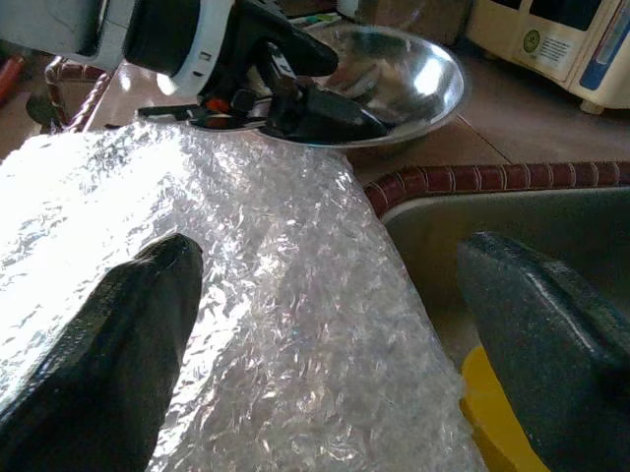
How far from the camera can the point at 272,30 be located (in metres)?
0.20

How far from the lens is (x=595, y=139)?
1.043ft

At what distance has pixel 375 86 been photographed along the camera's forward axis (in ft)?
0.98

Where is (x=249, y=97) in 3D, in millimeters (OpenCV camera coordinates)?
(-33, -69, 205)

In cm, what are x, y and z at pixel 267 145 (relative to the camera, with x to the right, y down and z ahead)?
(-2.4, -4.5, 20.9)

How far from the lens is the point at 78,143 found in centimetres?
20.5

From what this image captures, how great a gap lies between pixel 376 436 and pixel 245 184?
12.3cm

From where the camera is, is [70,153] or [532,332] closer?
[532,332]

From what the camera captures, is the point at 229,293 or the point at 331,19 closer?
the point at 229,293

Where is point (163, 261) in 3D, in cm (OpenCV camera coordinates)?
(-3.1, 0.6, 8.2)

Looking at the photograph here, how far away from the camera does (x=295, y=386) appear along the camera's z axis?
0.369 ft

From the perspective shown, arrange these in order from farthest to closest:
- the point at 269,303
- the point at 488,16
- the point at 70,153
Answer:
the point at 488,16 → the point at 70,153 → the point at 269,303

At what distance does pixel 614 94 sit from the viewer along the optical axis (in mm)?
310

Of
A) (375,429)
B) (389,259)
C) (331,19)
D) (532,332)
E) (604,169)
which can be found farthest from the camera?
(331,19)

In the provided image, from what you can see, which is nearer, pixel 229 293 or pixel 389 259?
pixel 229 293

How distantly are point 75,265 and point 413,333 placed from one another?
4.94 inches

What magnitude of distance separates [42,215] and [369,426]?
0.521 feet

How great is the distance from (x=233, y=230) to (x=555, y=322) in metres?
0.12

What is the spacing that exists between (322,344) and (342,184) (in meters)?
0.09

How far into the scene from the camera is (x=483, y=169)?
265mm

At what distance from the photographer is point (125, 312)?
0.07m

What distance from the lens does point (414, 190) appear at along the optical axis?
0.25 metres

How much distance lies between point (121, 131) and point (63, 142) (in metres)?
0.03
